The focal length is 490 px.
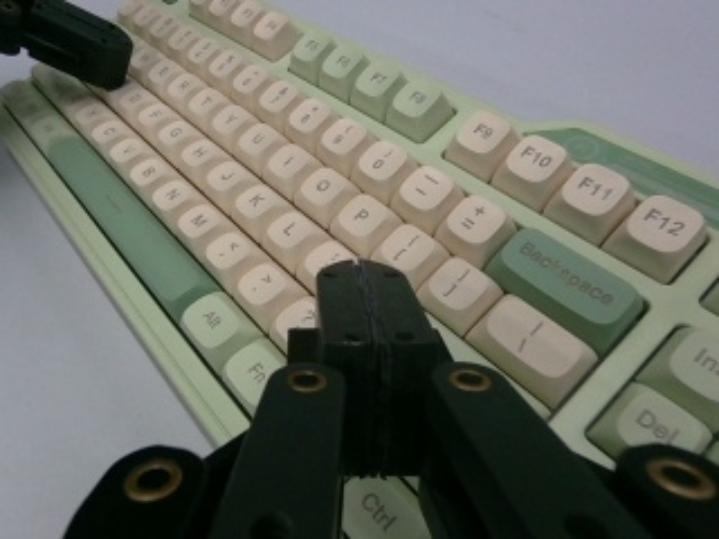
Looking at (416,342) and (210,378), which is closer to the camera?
(416,342)

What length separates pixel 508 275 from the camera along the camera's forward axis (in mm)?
135

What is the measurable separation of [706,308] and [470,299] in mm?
57

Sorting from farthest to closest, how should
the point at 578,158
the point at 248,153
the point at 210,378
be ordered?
the point at 248,153
the point at 578,158
the point at 210,378

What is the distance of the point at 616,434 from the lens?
11.2 centimetres

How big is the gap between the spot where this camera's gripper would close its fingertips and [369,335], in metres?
0.04

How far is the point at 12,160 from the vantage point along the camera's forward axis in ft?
0.81

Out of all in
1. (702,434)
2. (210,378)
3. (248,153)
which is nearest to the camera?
(702,434)

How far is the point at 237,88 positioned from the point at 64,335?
0.12m

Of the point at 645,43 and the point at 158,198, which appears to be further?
the point at 645,43

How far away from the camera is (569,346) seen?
0.402 ft

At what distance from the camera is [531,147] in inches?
5.94

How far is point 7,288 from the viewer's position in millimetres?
196

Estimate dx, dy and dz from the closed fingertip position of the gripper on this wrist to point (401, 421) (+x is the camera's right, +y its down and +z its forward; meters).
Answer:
(0.008, 0.017, -0.036)

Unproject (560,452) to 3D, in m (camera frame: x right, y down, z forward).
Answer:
(0.022, 0.021, 0.057)

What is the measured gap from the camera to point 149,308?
15.3cm

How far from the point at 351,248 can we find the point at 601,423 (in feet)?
0.26

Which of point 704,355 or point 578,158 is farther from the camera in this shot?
point 578,158

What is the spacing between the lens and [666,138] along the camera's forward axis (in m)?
0.20

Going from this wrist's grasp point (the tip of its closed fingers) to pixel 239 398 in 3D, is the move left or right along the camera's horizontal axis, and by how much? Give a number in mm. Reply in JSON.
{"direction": "left", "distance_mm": 31}

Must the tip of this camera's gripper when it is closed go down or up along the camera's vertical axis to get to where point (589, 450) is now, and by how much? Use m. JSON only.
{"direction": "down", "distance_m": 0.034}

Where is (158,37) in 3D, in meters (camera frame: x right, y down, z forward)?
(-0.099, -0.114, 0.230)

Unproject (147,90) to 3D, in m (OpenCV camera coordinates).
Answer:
(-0.098, -0.082, 0.216)

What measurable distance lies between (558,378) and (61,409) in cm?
15.9

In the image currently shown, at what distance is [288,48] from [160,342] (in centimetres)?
14.1

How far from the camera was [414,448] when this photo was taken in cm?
7.7

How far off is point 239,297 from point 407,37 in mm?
181
